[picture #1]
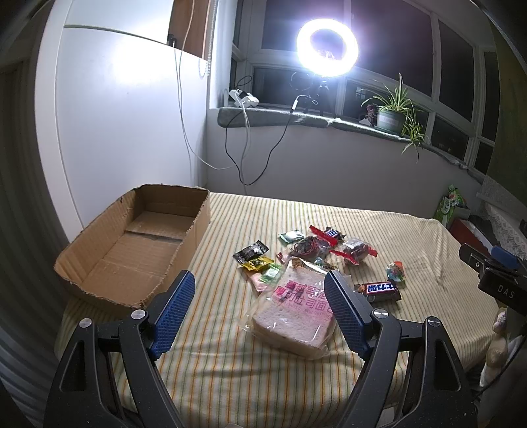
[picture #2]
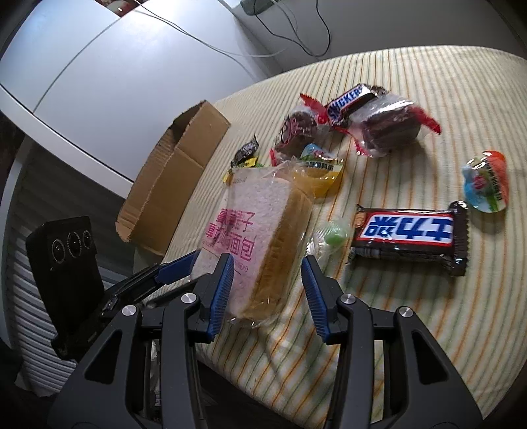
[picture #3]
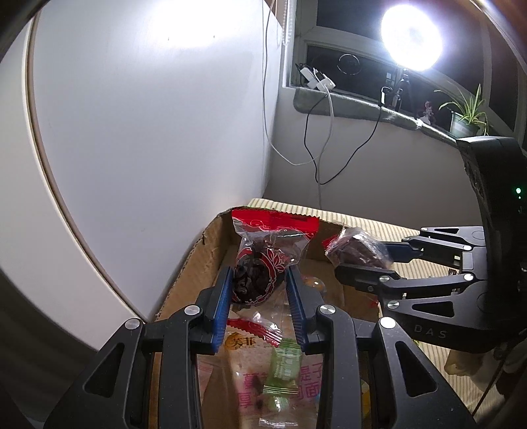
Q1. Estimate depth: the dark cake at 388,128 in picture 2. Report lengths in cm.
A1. 11.3 cm

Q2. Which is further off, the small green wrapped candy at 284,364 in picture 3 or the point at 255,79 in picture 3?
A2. the point at 255,79 in picture 3

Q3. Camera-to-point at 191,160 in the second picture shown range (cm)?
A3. 28.5 cm

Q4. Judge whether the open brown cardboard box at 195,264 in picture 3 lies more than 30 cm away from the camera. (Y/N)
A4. N

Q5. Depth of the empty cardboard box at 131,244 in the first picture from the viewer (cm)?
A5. 30.0 cm

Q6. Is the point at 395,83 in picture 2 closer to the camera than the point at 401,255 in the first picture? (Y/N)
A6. Y

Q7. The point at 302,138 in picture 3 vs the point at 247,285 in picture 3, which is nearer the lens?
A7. the point at 247,285 in picture 3

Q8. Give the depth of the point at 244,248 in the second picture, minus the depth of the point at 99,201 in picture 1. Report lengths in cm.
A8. -14.3 cm

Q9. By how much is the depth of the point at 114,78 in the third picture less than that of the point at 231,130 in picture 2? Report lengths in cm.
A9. 25.8 cm

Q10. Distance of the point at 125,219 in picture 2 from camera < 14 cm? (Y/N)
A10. N

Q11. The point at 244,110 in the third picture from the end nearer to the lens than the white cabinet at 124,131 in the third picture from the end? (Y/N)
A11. N

